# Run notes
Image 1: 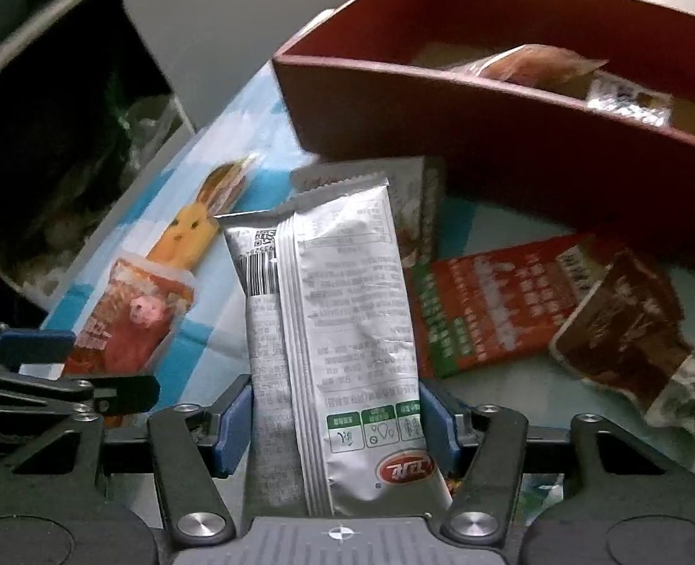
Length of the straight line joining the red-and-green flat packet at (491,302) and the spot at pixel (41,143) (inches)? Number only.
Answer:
18.0
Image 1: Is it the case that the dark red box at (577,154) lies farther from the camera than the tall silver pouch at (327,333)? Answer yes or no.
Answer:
yes
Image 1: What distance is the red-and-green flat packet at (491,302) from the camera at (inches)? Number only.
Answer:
7.6
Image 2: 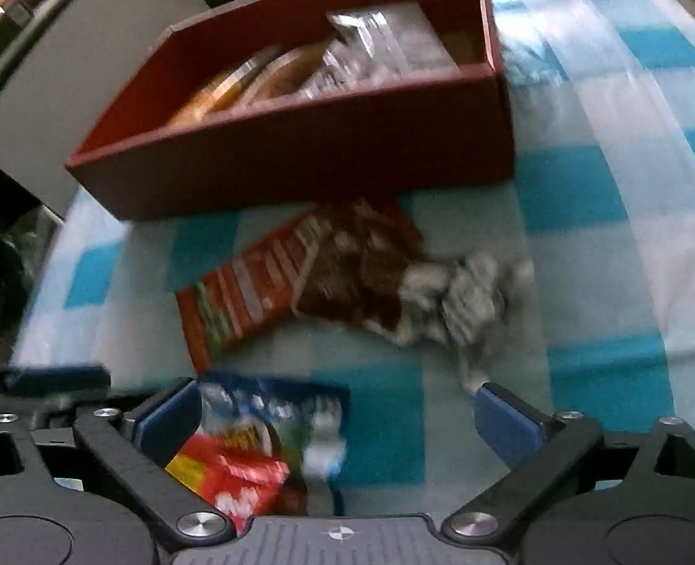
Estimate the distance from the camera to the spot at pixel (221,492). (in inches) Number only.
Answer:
7.3
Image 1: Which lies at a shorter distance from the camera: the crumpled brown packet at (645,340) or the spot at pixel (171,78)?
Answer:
crumpled brown packet at (645,340)
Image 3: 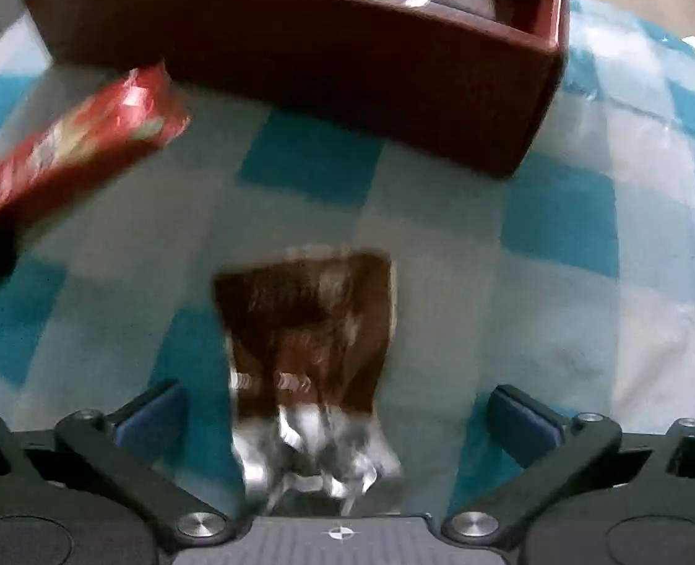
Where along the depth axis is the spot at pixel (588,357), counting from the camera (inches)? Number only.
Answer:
6.0
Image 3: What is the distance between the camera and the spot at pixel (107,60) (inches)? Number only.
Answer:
8.2
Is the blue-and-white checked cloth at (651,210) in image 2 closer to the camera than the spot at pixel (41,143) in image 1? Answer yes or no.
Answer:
yes
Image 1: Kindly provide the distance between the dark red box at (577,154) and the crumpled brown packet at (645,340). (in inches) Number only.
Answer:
3.3
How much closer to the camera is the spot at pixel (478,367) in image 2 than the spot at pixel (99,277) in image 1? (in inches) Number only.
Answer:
3.7
